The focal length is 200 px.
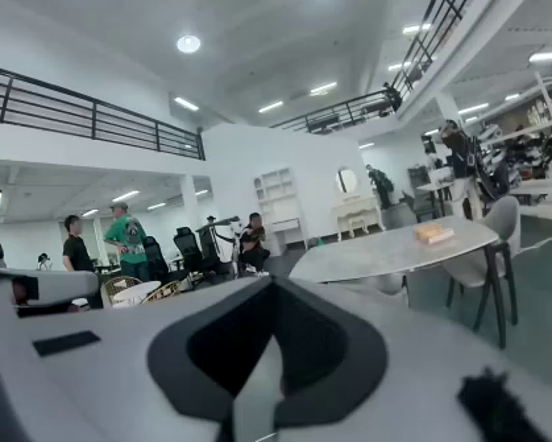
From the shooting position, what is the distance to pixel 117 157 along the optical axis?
2.693 m

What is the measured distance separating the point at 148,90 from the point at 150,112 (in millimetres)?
813

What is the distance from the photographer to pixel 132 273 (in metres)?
2.468

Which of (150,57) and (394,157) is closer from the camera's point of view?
(150,57)

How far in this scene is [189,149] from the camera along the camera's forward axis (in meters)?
4.504

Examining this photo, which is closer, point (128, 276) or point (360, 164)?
point (128, 276)

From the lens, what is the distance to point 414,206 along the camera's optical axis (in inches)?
113.75

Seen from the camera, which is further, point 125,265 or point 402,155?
point 402,155

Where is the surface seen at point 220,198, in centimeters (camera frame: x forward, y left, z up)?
(511.4, 146.9, 56.4)

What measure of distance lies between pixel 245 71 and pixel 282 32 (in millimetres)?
1950

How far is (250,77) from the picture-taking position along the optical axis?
19.278 ft

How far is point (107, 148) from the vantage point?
2531 mm

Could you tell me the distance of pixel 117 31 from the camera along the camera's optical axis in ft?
8.053

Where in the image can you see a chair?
(498, 223)

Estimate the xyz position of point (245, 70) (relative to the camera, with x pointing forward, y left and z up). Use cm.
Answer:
(546.3, 107.2, 509.3)

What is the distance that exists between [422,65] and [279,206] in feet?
16.614

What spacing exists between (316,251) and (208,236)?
294.5cm

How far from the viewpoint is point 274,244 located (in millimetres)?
4683

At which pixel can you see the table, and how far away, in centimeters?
(380, 252), 115.0 centimeters
